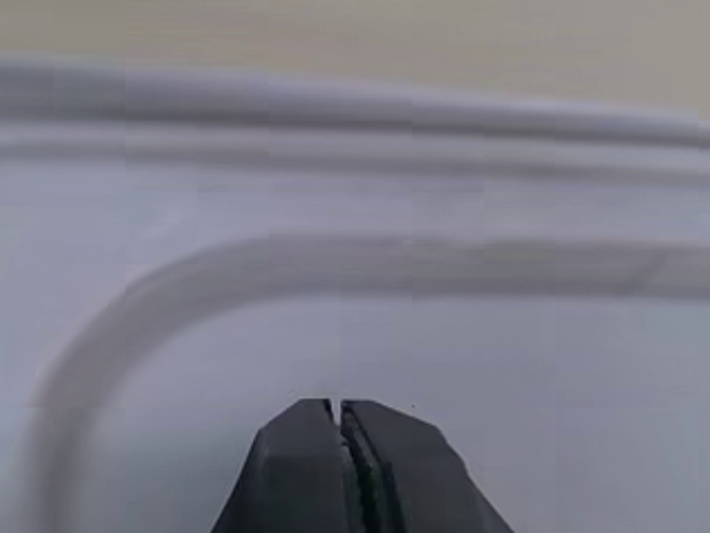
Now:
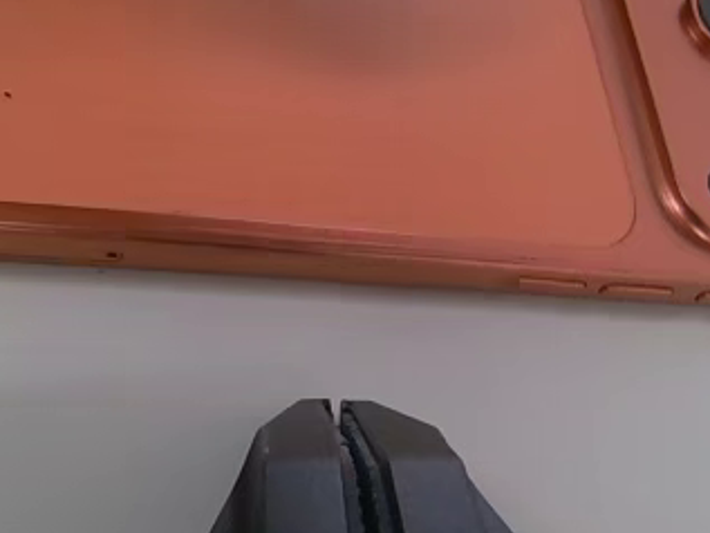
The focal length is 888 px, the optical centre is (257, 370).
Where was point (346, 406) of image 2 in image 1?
on the gripper
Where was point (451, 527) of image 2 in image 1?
on the gripper
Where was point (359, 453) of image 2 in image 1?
on the gripper
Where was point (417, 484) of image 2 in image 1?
on the gripper
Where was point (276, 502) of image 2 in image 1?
on the gripper
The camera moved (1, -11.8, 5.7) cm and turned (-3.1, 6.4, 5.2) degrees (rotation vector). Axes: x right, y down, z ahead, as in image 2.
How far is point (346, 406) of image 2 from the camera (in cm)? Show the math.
Match in image 1: it moves with the camera, so can't triangulate
Depth by eye ≈ 9.7 cm
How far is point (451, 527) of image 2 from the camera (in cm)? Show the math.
Match in image 1: it moves with the camera, so can't triangulate
Depth by eye ≈ 6.8 cm
